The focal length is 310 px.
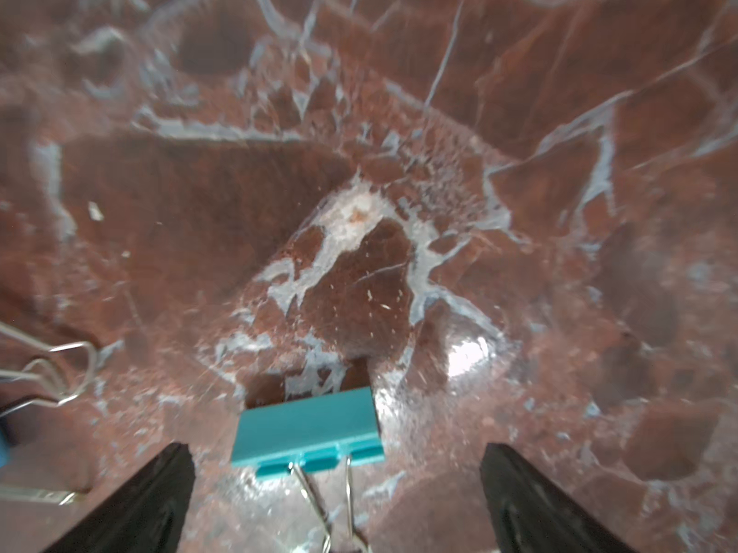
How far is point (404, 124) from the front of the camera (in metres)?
0.098

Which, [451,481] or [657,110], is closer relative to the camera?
[657,110]

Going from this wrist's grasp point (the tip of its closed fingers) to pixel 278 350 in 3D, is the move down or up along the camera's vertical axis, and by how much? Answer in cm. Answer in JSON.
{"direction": "up", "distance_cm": 2.5}

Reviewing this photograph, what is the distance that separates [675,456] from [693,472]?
11 mm

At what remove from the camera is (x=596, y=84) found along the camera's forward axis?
0.101m

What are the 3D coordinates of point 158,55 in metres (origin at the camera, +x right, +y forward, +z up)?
(-0.064, 0.088, 0.062)

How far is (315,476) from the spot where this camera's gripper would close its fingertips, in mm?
43

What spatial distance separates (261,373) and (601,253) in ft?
0.410

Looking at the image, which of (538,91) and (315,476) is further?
(315,476)

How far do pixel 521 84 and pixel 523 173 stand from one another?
0.024 meters

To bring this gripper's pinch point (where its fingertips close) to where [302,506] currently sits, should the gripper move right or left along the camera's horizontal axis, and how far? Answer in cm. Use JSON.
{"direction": "left", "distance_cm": 1.9}

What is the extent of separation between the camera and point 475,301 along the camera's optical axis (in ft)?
0.373

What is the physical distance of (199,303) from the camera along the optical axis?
10.6 centimetres

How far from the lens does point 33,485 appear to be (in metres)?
0.119

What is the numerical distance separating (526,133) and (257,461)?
0.431 ft

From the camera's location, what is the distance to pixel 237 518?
129mm

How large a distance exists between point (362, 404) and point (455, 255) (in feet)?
0.191

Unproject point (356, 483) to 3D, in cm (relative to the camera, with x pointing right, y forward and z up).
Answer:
(-0.6, 12.9, -8.0)

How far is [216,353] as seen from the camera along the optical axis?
0.364ft

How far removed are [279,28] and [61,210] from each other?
91 mm

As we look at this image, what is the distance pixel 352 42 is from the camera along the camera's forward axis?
0.092 meters

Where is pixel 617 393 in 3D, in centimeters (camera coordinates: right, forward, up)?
(9.1, 12.7, -4.1)

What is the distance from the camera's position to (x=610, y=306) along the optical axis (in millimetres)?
118

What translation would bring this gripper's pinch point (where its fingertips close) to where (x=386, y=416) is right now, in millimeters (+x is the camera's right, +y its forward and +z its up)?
(16, 28, 0)

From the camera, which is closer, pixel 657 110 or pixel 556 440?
pixel 657 110
